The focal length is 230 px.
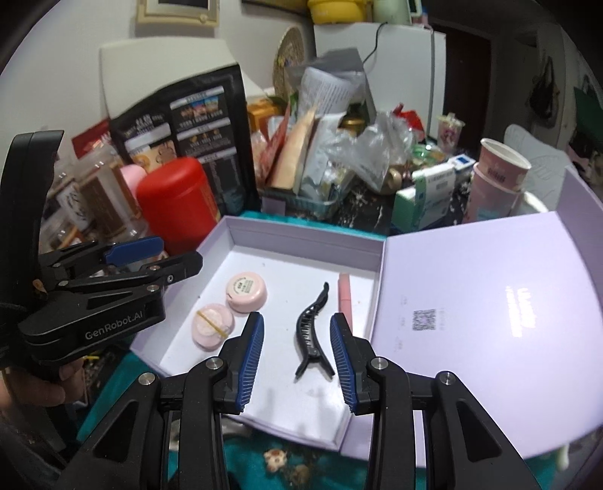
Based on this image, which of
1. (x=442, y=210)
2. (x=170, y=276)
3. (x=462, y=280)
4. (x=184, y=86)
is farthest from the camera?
(x=442, y=210)

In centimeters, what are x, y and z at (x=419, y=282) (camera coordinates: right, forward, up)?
(11.0, 18.7, -2.3)

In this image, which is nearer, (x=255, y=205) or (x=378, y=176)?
(x=378, y=176)

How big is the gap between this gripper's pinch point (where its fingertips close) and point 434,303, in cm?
11.7

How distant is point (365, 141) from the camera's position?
313mm

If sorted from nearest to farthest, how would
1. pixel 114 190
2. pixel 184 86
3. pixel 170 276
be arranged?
pixel 170 276
pixel 114 190
pixel 184 86

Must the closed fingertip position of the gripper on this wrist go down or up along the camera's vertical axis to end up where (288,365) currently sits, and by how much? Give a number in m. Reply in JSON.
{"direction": "down", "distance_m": 0.077}

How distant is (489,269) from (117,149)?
0.515 m

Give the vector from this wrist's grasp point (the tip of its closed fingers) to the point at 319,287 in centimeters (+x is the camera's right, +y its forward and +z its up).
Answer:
(2.7, 16.0, -0.1)

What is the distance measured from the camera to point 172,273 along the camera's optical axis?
0.138m

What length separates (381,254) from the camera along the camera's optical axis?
26.8 centimetres

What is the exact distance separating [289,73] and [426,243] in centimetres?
52.0

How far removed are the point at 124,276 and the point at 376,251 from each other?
25.6 centimetres

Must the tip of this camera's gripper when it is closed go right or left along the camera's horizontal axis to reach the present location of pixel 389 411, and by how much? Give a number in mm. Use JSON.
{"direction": "right", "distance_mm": 25}

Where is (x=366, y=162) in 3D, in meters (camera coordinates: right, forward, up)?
(0.107, 0.324, 0.146)

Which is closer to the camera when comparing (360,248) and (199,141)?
(360,248)

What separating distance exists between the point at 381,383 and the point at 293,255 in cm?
26.9

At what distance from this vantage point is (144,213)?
0.806ft

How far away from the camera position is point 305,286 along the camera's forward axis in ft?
0.958

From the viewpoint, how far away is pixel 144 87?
274mm

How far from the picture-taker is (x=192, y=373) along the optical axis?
2.64 inches

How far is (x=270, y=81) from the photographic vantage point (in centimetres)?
61.9

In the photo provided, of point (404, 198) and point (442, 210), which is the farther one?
point (442, 210)

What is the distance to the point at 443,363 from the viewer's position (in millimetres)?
127

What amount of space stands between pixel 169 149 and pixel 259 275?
0.246 metres

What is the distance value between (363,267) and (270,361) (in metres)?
0.165

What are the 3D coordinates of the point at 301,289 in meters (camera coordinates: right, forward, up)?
(0.006, 0.289, -0.041)
